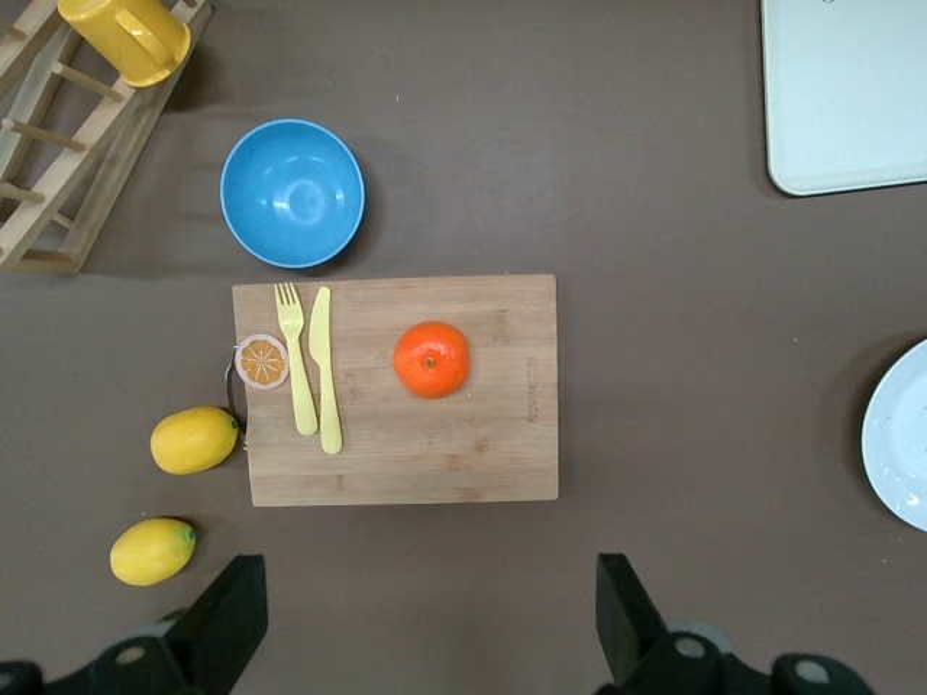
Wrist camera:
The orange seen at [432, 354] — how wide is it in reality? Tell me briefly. Around 7.3 cm across.
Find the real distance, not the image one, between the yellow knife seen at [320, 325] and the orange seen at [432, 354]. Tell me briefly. I'd say 12.9 cm.
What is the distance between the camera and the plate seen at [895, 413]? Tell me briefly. About 58.4 cm.
